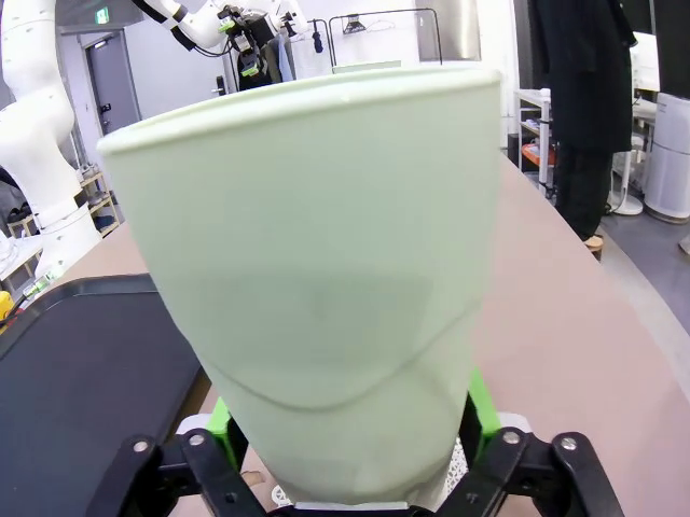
* **Euclidean the surface at 675,385–the surface at 437,53 (centimeters):** 385.1
* **the surface at 236,415 depth estimate (centimeters):** 9.1
* **greater camera distance (the surface at 675,385, the surface at 471,421):** surface at 675,385
* **depth of the surface at 653,116 (centimeters):** 200.4
